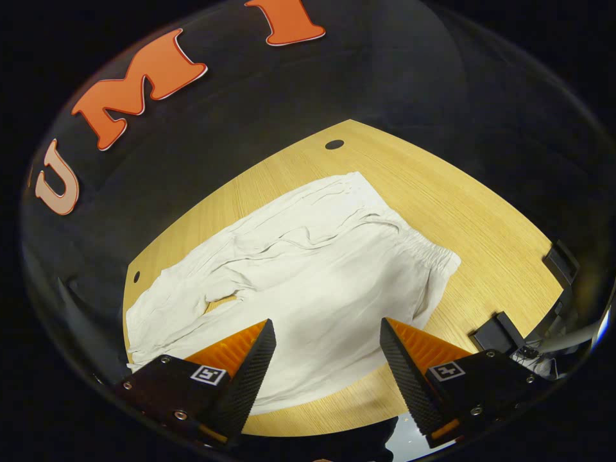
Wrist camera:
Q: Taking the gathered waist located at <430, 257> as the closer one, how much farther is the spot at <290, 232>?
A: ~13.3 cm
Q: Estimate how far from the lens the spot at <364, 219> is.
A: ~32.1 cm
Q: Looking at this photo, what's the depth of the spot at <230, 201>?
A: ~53.2 cm
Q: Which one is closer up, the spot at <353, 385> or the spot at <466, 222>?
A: the spot at <353, 385>
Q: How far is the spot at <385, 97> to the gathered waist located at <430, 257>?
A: ~63.1 cm
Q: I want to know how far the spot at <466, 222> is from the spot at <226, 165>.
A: ~62.1 cm
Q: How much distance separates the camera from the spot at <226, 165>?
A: ~56.2 cm
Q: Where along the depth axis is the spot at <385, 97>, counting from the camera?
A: ~52.3 cm
